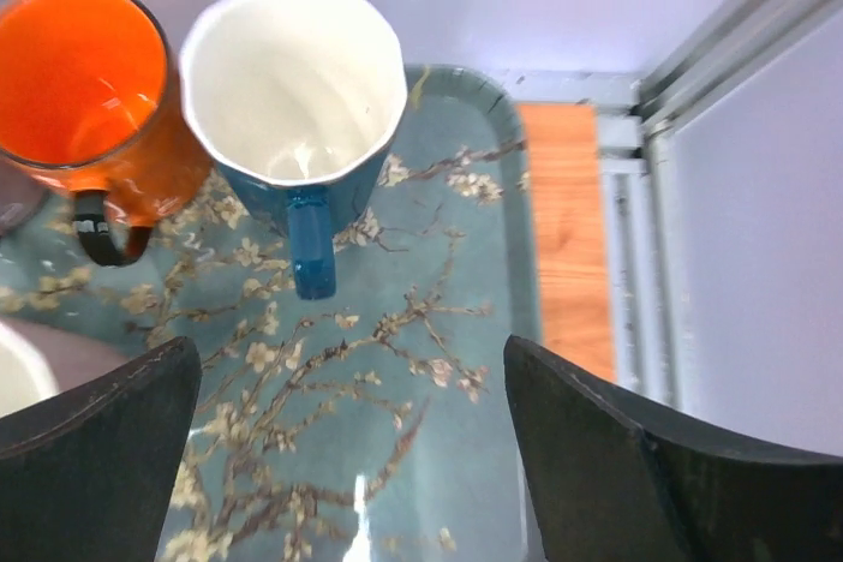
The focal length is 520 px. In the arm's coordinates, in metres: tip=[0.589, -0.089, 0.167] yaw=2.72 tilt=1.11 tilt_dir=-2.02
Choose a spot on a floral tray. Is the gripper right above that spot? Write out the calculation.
Floral tray: at (352, 477)
Going straight down, the gripper lands at: (331, 374)
Offset right in the picture: about 0.011 m
Offset up in the picture: about -0.053 m
Picture right, in the arm's axes = (cos(yaw), sin(yaw)) = (cos(2.72), sin(2.72)) = (-0.912, 0.409)
Picture up, in the arm's axes = (-sin(yaw), cos(yaw)) = (-0.409, -0.912)
Move = offset right * picture right + offset up * picture up = 0.011 * (-0.912, 0.409) + (-0.053) * (-0.409, -0.912) = (0.012, 0.053) m
Goal = tip + move = (0.589, -0.089) + (0.012, 0.053) = (0.601, -0.036) m
Distance to move = sqrt(0.012^2 + 0.053^2) = 0.054 m
Lined up (within 0.02 m)? 0.054 >= 0.02, so no
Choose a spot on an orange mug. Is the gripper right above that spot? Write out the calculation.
Orange mug: at (70, 71)
Going straight down, the gripper lands at: (331, 374)
Offset right in the picture: about -0.130 m
Offset up in the picture: about 0.144 m
Picture right, in the arm's axes = (cos(yaw), sin(yaw)) = (cos(2.72), sin(2.72)) = (-0.912, 0.409)
Picture up, in the arm's axes = (-sin(yaw), cos(yaw)) = (-0.409, -0.912)
Move = offset right * picture right + offset up * picture up = -0.130 * (-0.912, 0.409) + 0.144 * (-0.409, -0.912) = (0.060, -0.184) m
Goal = tip + move = (0.589, -0.089) + (0.060, -0.184) = (0.649, -0.273) m
Distance to move = sqrt(0.060^2 + (-0.184)^2) = 0.194 m
Lined up (within 0.02 m)? 0.194 >= 0.02, so no
